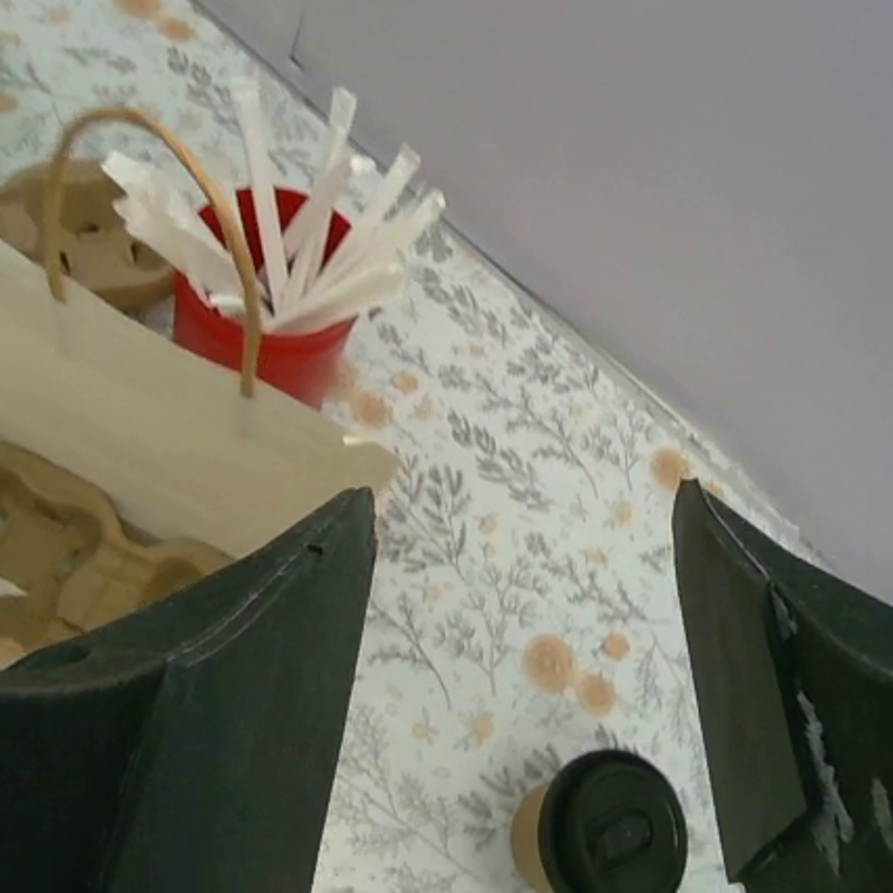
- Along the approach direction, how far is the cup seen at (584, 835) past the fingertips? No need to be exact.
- around 2 cm
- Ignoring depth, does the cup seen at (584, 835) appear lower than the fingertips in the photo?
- yes
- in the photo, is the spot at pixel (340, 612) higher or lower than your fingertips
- lower
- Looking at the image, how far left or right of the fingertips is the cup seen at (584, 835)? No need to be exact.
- right by 3 cm
